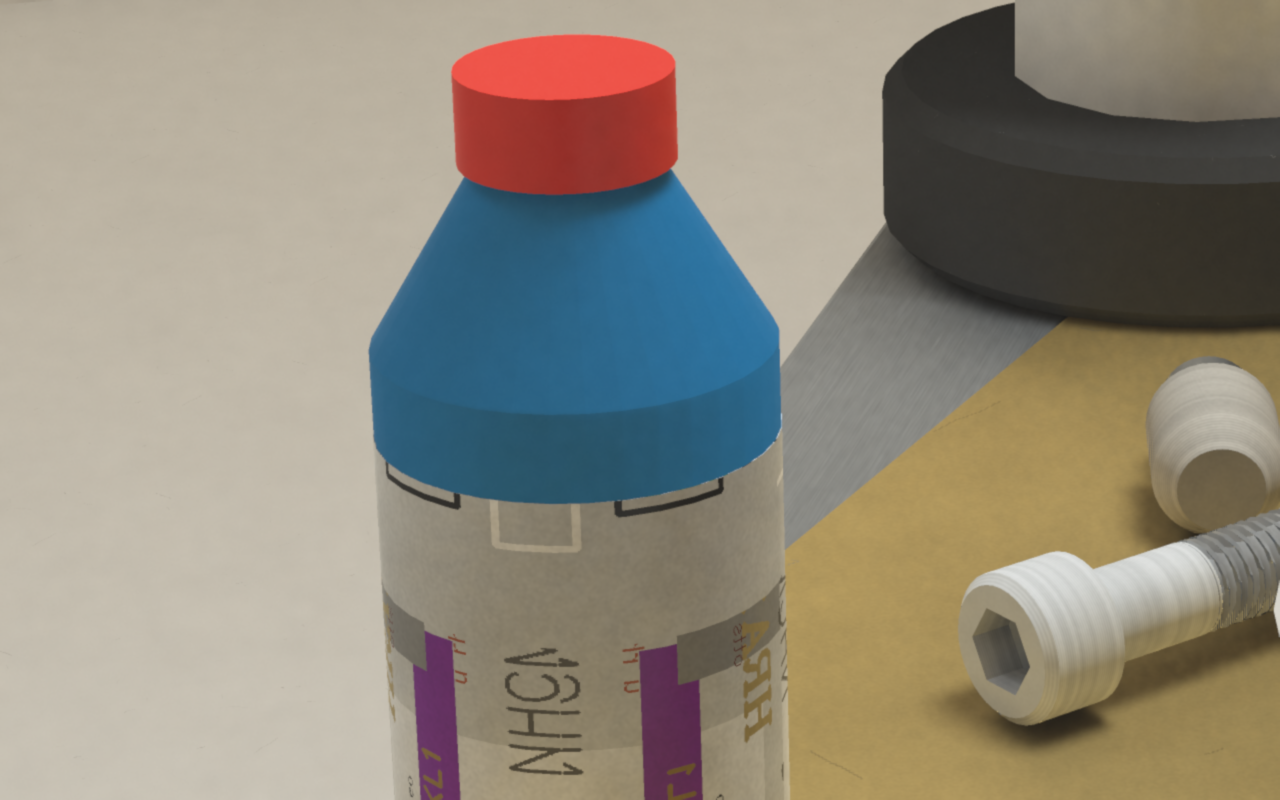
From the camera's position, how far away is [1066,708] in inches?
25.74

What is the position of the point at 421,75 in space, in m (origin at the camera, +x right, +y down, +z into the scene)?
(-0.166, -0.247, 3.194)

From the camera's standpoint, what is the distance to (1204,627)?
26.40 inches

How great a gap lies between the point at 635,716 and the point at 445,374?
5.3 cm

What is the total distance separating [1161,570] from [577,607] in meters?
0.141

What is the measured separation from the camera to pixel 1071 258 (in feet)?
2.695

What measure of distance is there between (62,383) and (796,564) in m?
1.922

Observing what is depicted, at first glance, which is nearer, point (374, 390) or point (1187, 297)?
point (374, 390)

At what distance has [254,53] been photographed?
10.705ft

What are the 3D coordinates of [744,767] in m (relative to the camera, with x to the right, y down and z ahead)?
(0.014, 0.051, 0.578)

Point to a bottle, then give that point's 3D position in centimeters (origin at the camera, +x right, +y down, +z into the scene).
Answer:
[579, 458], at (-0.8, 0.8, 55.0)

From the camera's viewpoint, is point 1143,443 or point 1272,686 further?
point 1143,443

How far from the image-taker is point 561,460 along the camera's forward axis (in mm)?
551

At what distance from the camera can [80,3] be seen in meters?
3.412

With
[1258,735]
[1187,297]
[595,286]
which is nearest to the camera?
[595,286]

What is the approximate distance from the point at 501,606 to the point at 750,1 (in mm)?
2818

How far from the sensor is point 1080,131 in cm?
82.8

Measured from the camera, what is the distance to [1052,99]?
2.781ft
